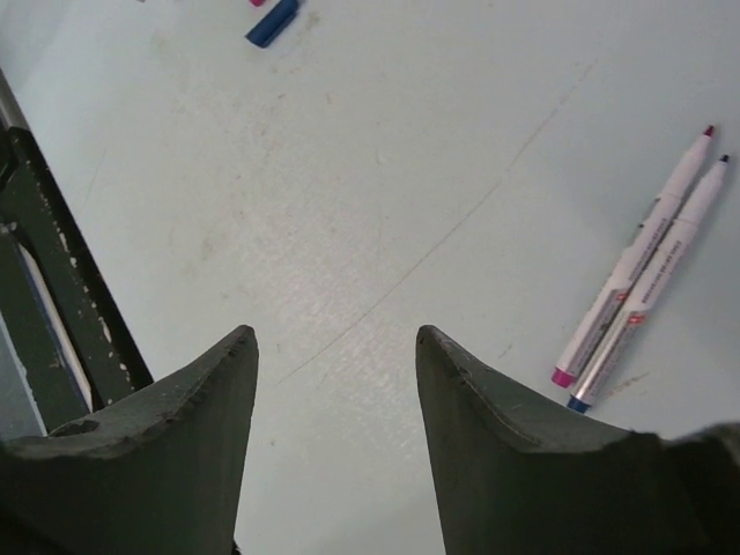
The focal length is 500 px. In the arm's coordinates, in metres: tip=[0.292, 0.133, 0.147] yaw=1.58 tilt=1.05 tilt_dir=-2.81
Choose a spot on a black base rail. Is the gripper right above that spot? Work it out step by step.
Black base rail: pixel (39, 230)
Spot straight below the gripper: (462, 328)
Offset right in the image ≈ -0.396 m
Offset up in the image ≈ 0.093 m
Image right, in the arm's axes = (cos(yaw), sin(yaw)) = (cos(1.58), sin(1.58)) = (-0.009, 1.000)
Image up, in the arm's axes = (-sin(yaw), cos(yaw)) = (-1.000, -0.009)
Move = offset right × image right + offset up × image up = -0.396 × (-0.009, 1.000) + 0.093 × (-1.000, -0.009) = (-0.089, -0.397) m
New position = tip + move = (0.292, 0.133) + (-0.089, -0.397) = (0.203, -0.264) m
Length of the move = √((-0.089)² + (-0.397)²) = 0.407 m
Lined up (within 0.02 m)? 0.407 ≥ 0.02, so no
